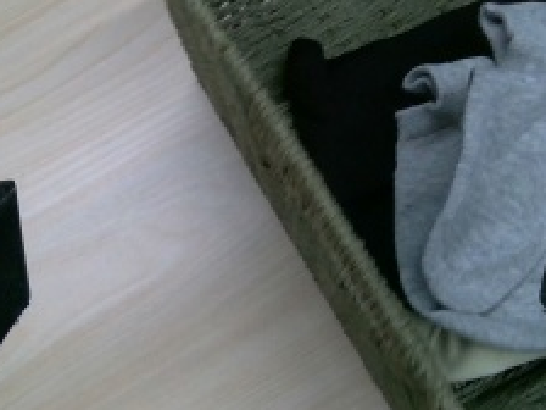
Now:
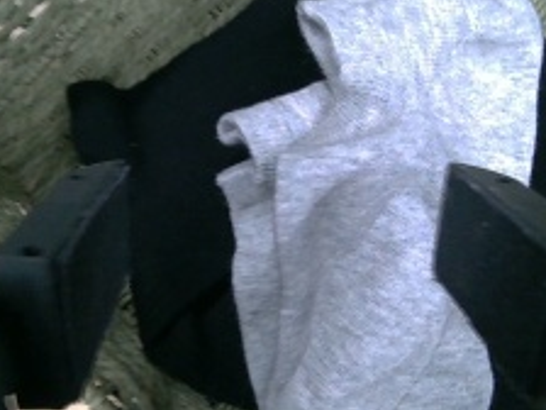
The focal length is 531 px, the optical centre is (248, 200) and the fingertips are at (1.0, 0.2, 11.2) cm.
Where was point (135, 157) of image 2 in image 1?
[329, 101]
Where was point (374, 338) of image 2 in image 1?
[504, 223]
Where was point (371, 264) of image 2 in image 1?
[512, 168]
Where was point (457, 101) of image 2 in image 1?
out of view
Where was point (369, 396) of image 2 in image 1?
[487, 279]
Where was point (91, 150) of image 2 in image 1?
[297, 90]
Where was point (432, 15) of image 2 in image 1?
out of view
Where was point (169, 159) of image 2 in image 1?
[352, 105]
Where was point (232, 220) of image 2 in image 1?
[397, 148]
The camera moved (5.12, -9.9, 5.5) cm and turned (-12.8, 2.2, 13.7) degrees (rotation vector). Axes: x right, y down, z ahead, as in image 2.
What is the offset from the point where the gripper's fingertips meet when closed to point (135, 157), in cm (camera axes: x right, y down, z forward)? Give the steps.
Match in image 1: (329, 101)
Lens distortion: small
Corrected for the turn = (329, 101) rotated by (12.8, -2.2, -13.7) degrees = (271, -43)
Disparity in y = -43 - 157 = -200 px
Pixels from centre = -43 - 200 = -243 px
Depth = (focal length · move down - pixels from centre · move ahead) / disparity = (531 · (-9.9) - (-243) · 5.5) / (-200) = (-5256.9 - (-1336.5)) / (-200) = -3920.4 / (-200) = 19.6 cm
Right of the camera = (x - centre x) · depth / focal length = (135 - 248) · 19.6 / 531 = -4.2 cm
Down from the camera = (y - centre y) · depth / focal length = (157 - 200) · 19.6 / 531 = -1.6 cm
Offset = (right, down, depth) - fingertips = (-4.2, -1.6, 19.6) - (1.0, 0.2, 11.2) = (-5.2, -1.8, 8.4) cm
Between the fingers? no
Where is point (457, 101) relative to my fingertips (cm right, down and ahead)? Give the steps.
Match in image 1: out of view, so can't triangulate
Depth ≈ 15.2 cm
Right of the camera = (x - centre x) · depth / focal length = (457 - 248) · 15.2 / 531 = 6.0 cm
Down from the camera = (y - centre y) · depth / focal length = (101 - 200) · 15.2 / 531 = -2.8 cm
Offset = (right, down, depth) - fingertips = (6.0, -2.8, 15.2) - (1.0, 0.2, 11.2) = (5.0, -3.0, 4.0) cm
Between the fingers? no
